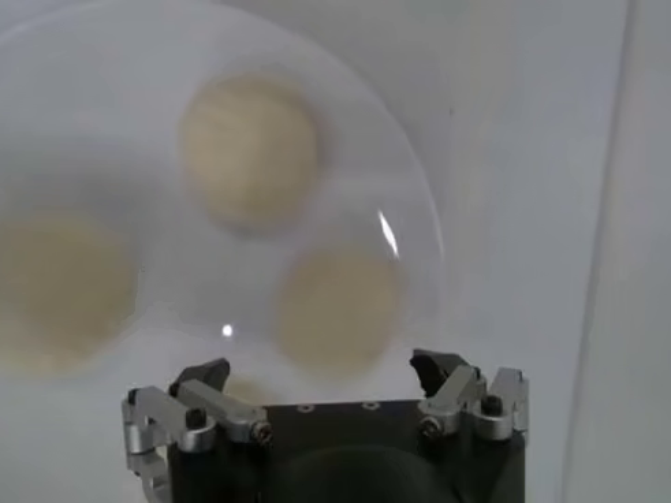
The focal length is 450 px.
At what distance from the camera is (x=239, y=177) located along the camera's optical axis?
0.27 m

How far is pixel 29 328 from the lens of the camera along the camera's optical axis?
22.7cm

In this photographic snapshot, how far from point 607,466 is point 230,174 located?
0.40m

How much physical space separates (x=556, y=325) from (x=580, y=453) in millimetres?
111

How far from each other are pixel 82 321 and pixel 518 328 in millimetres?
308

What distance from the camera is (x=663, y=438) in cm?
43.0

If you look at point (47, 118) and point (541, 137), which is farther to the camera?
point (541, 137)

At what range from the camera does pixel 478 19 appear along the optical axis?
13.42 inches

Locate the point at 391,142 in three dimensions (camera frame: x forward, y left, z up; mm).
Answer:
(301, -36, 71)

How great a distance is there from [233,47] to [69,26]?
8.6 cm

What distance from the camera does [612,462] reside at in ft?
1.32

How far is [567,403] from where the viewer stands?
1.251 ft

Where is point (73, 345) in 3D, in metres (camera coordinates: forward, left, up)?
(0.236, 0.145, -0.052)

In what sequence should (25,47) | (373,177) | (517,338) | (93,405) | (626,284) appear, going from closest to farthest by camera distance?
(25,47), (93,405), (373,177), (517,338), (626,284)

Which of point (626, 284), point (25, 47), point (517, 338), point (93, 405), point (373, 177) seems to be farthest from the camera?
point (626, 284)

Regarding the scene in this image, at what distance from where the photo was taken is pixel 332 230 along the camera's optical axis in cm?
29.4

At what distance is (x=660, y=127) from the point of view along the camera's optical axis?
417 millimetres

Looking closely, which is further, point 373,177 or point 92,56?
point 373,177

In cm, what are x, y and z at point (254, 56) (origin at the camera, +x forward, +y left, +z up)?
(26.4, 4.8, 11.5)

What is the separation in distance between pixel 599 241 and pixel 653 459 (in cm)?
21.2

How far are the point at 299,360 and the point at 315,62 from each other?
7.35 inches

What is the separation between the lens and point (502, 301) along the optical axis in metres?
0.35

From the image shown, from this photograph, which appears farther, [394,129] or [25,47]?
[394,129]
